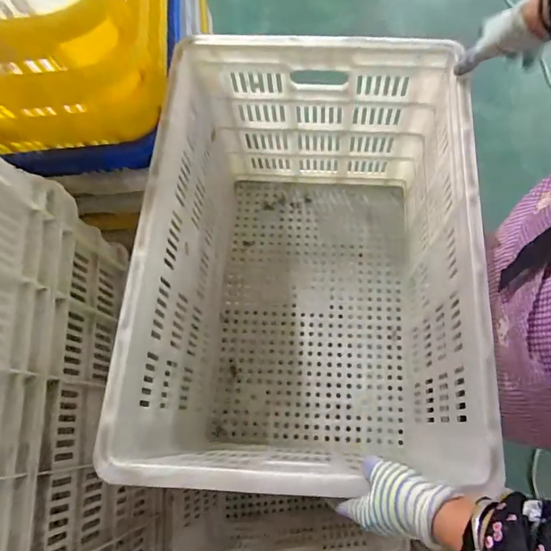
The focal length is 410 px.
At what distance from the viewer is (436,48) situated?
2.189 ft

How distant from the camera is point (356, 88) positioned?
76.9 cm

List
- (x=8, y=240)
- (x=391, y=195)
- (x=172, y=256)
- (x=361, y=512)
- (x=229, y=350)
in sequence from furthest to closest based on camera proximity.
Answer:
1. (x=391, y=195)
2. (x=229, y=350)
3. (x=172, y=256)
4. (x=8, y=240)
5. (x=361, y=512)

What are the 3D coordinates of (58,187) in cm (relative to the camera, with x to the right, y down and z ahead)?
(-32.3, -13.2, 65.3)

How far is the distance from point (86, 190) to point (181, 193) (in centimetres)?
29.3

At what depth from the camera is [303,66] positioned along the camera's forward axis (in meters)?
0.737

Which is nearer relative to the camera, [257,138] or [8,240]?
[8,240]

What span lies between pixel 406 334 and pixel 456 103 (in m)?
0.478

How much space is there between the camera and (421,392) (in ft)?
2.514

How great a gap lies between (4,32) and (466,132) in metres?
0.643

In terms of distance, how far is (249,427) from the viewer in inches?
34.15

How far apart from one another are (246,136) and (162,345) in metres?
0.515

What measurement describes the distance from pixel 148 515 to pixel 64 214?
0.577 m

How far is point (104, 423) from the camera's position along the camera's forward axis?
51.4 centimetres

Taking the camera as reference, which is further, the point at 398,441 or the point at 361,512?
the point at 398,441

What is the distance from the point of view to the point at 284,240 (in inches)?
40.29

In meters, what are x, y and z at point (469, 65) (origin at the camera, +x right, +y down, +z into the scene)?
(0.301, -0.322, 0.613)

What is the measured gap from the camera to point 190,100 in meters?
0.736

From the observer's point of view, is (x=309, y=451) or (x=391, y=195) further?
(x=391, y=195)

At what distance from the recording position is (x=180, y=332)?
72.8 centimetres

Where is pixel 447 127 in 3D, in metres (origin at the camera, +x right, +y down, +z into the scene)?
(0.301, -0.257, 0.694)

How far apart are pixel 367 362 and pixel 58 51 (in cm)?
76.1

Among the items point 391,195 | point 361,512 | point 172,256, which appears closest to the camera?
point 361,512
